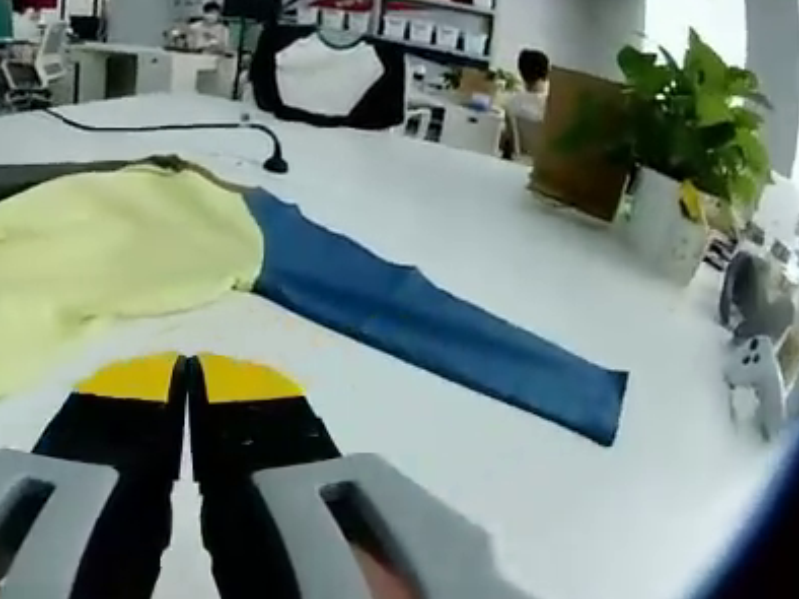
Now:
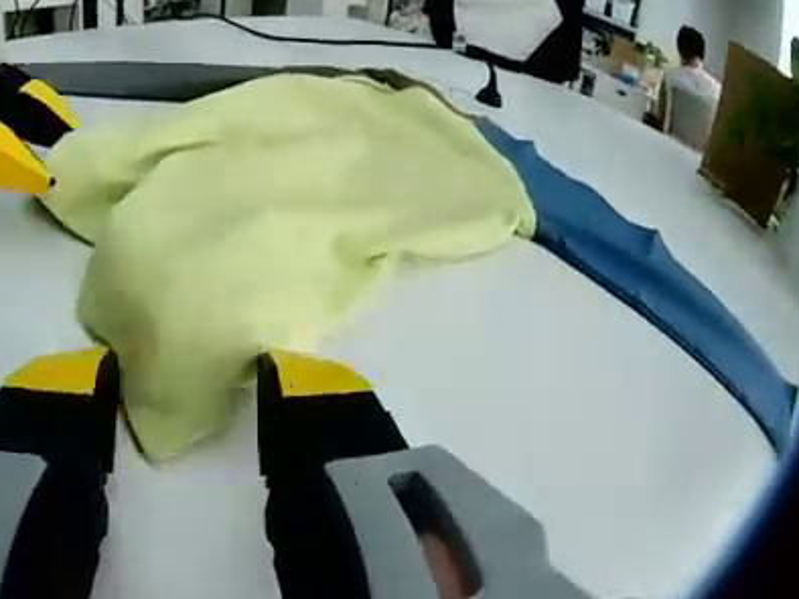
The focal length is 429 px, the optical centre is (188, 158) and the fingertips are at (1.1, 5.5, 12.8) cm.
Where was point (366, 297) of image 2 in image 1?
[71, 349]
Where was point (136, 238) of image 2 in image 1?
out of view
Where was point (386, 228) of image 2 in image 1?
[101, 296]
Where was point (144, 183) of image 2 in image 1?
out of view
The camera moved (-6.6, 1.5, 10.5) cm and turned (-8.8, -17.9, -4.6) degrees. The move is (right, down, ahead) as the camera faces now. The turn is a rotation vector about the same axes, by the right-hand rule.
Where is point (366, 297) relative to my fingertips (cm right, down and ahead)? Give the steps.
Same point in image 1: (71, 349)
Lens distortion: too large to triangulate
Depth by eye ≈ 15.1 cm
Right of the camera ≈ 6.9 cm
Down from the camera ≈ 5.4 cm
Offset = (right, down, depth) - fingertips = (6.9, 5.4, 15.1) - (1.1, 5.5, 12.8) = (5.8, -0.1, 2.3) cm
Is that point where the fingertips would close? no
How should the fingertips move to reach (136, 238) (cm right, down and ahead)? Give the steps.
Same point in image 1: out of view, so can't triangulate
Depth by eye ≈ 14.7 cm
Right of the camera = (x - centre x) · depth / focal length = (136 - 188) · 14.7 / 429 = -1.8 cm
Down from the camera = (y - centre y) · depth / focal length = (238 - 158) · 14.7 / 429 = 2.7 cm
Offset = (right, down, depth) - fingertips = (-1.8, 2.7, 14.7) - (1.1, 5.5, 12.8) = (-2.9, -2.8, 1.9) cm
Is that point where the fingertips would close? no
